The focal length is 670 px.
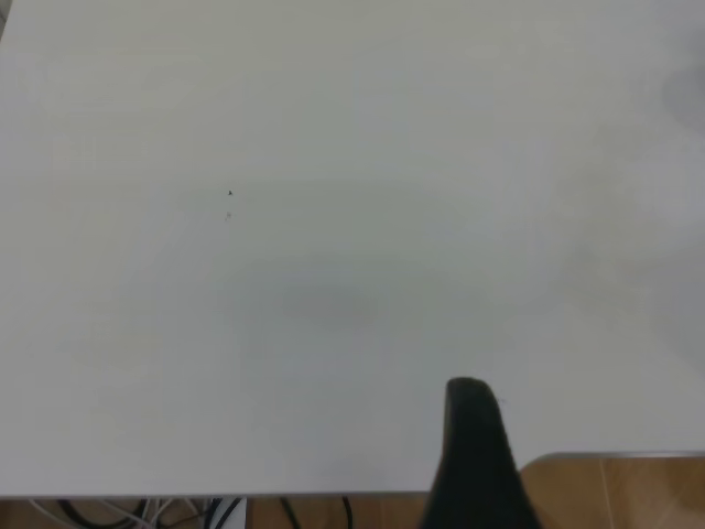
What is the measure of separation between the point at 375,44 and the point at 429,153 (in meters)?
0.128

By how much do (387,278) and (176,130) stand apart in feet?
0.734

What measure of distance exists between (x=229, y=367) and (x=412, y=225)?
182mm

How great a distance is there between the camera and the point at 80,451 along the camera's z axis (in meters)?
0.461

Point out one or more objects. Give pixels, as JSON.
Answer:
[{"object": "wooden floor", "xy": [617, 489]}]

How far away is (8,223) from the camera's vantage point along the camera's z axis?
1.754ft

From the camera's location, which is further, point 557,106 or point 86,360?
point 557,106

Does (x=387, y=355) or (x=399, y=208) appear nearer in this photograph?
(x=387, y=355)

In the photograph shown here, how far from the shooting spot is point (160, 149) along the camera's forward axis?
568 mm

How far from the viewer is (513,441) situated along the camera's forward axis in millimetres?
472

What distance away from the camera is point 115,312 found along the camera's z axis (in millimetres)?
505

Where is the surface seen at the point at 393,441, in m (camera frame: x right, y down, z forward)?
(0.023, 0.117, 0.469)

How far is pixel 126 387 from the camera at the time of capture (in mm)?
481

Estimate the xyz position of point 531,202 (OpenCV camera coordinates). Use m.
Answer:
(0.141, -0.058, 0.556)

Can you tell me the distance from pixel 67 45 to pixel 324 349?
1.223 ft

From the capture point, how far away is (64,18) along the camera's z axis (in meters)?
0.628

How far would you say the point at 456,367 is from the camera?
494 mm

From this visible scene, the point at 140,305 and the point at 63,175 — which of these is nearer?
the point at 140,305
